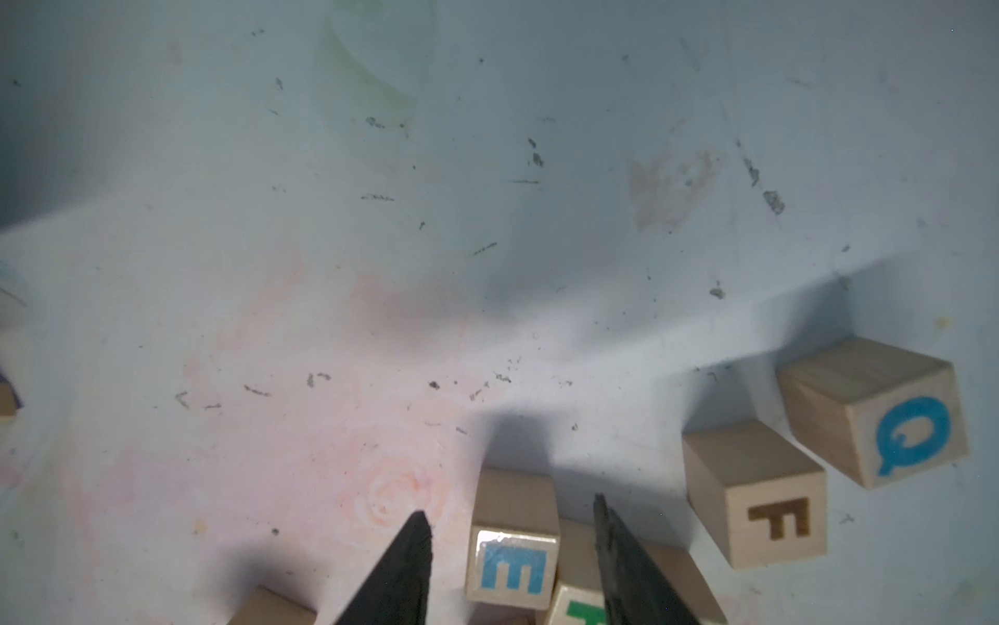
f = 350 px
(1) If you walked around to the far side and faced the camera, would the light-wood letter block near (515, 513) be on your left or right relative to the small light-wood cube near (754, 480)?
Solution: right
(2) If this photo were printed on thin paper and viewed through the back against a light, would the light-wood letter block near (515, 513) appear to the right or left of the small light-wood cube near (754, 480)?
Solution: right
